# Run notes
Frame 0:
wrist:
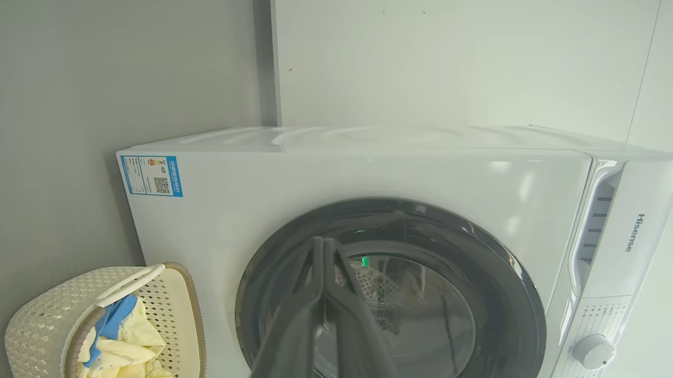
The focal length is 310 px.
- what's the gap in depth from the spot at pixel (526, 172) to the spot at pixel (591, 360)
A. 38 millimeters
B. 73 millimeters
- B
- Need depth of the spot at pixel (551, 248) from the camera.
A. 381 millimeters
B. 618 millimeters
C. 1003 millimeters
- A
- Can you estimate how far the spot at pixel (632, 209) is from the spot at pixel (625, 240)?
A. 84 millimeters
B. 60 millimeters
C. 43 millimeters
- C
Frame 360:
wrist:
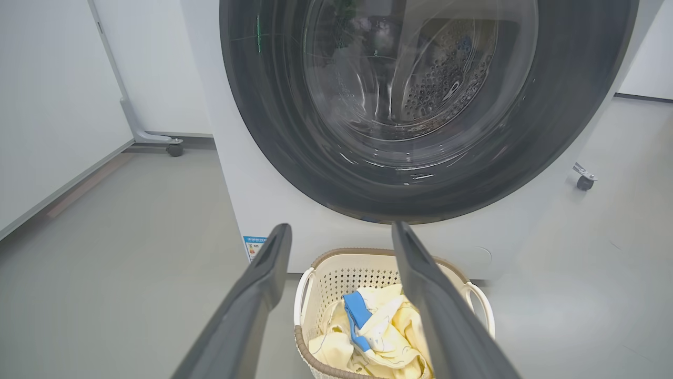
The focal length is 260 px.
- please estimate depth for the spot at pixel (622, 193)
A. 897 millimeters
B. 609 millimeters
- A
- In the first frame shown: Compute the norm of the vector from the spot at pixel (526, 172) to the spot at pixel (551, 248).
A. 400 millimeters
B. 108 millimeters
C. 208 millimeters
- B
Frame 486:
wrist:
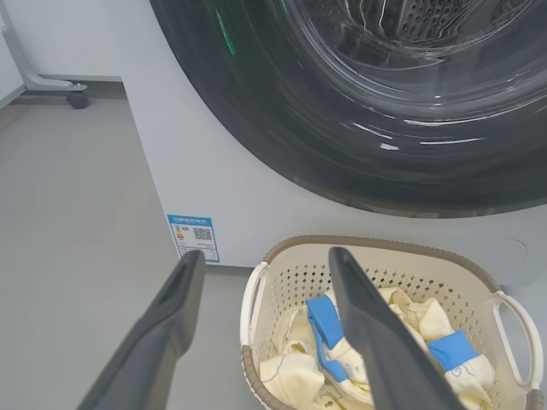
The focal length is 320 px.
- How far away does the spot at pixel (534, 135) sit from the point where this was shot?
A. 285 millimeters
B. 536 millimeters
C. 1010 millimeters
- A
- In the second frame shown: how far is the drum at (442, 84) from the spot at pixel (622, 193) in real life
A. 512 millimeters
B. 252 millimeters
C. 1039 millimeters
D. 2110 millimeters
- C
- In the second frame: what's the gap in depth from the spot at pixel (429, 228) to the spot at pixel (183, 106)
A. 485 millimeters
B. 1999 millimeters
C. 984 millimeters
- A
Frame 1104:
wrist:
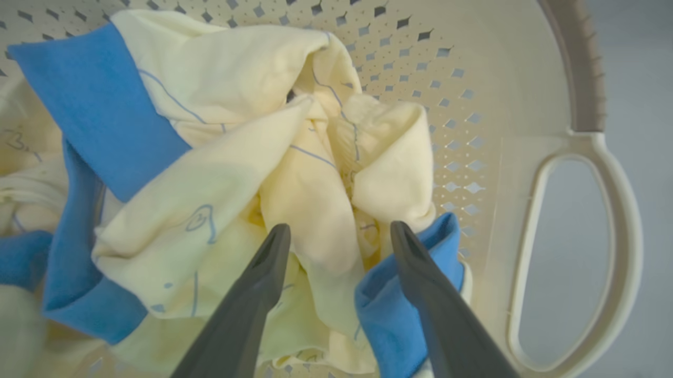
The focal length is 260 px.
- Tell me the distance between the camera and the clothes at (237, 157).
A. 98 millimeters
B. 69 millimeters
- A
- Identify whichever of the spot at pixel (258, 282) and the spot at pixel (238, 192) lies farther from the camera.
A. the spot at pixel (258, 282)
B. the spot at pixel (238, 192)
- B
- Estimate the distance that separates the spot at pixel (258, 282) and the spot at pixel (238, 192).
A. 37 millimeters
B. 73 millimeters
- A
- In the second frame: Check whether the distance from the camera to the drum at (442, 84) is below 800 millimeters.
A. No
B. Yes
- B
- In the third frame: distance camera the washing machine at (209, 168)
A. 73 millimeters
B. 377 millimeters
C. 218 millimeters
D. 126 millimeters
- B
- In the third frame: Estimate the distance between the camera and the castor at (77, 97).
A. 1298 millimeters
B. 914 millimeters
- B
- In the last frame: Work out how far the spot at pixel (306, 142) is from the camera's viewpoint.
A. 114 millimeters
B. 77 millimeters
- A
